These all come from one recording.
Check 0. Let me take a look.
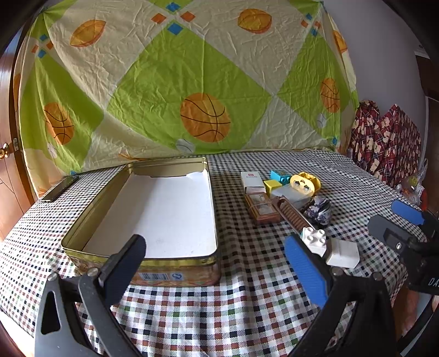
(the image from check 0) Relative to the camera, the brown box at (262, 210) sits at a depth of 258 millimetres.
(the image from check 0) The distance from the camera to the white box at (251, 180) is 333 millimetres.
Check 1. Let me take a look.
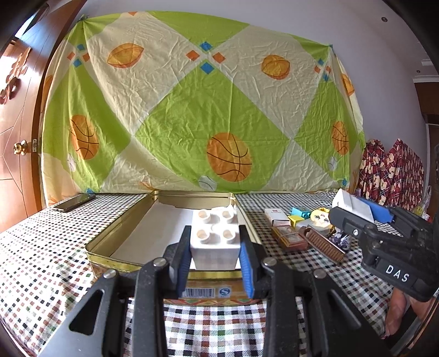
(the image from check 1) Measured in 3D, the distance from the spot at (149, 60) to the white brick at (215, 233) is 599 millimetres.
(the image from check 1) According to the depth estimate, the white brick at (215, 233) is 103 millimetres from the camera.
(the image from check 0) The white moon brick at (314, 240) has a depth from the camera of 162 millimetres.
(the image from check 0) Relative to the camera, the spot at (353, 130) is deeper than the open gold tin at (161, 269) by 479 millimetres.
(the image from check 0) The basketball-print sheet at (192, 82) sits 420 millimetres from the camera.
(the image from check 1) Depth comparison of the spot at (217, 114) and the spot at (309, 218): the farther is the spot at (217, 114).
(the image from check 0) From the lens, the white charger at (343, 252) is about 155 millimetres away.
